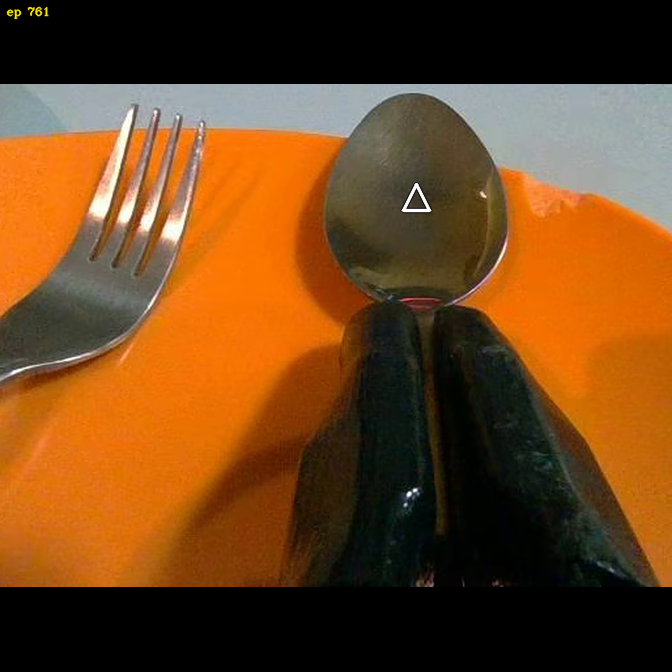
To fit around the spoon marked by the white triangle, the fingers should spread 1.8 inches.
